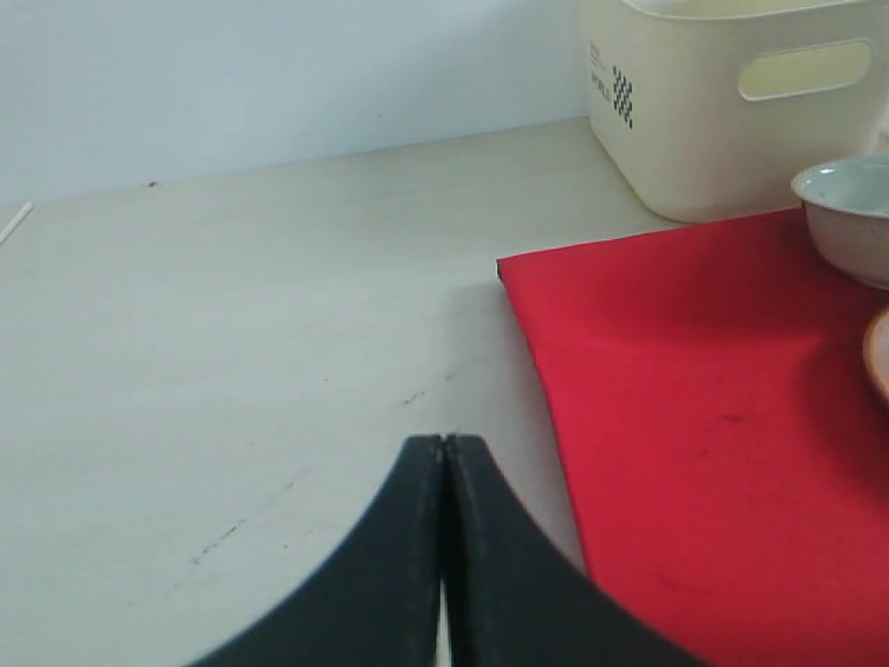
Q: vertical distance from gripper axis to the bin @ 723,97 (tool frame) (cm)? Tell me briefly.
A: 4.2 centimeters up.
Q: how far forward must the claw go to be level with the bin @ 723,97
(Unit: cm) Tell me briefly.
A: About 33.1 centimeters, forward only.
Q: need to line the fingers up with the bin @ 723,97, which way, left or right? Tell me briefly.
A: From what I can see, right.
